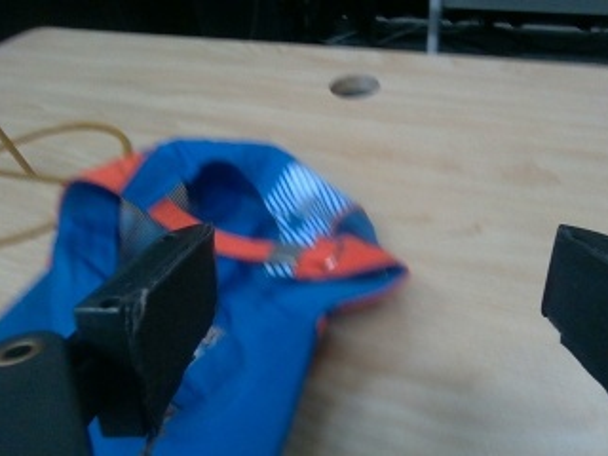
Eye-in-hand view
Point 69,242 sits 10 inches from the camera.
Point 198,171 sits 10 inches from the camera.
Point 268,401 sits 7 inches from the camera.
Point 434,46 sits 62 inches from the camera.
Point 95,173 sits 10 inches from the camera.
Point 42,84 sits 20 inches from the camera.
